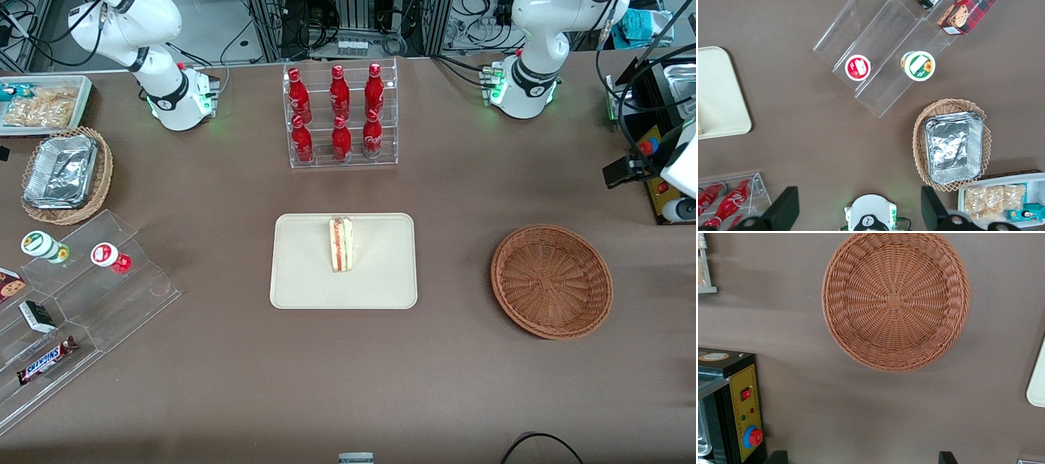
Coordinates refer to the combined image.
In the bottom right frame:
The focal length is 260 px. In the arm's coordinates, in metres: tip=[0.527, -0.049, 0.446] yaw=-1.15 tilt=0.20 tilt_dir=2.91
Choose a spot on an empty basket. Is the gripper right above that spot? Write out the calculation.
Empty basket: at (896, 296)
Going straight down, the gripper lands at: (901, 334)
Error right in the picture ≈ -0.012 m
Error up in the picture ≈ 0.083 m
Picture right, in the arm's axes = (cos(yaw), sin(yaw)) = (cos(-1.15), sin(-1.15)) = (0.408, -0.913)
Picture up, in the arm's axes = (-sin(yaw), cos(yaw)) = (0.913, 0.408)
Move = error right * picture right + error up * picture up = -0.012 * (0.408, -0.913) + 0.083 * (0.913, 0.408) = (0.071, 0.045) m
Target = tip + move = (0.527, -0.049) + (0.071, 0.045) = (0.598, -0.004) m
Distance to move = sqrt(0.071^2 + 0.045^2) = 0.084 m
Lined up (within 0.02 m)? 0.084 >= 0.02, so no
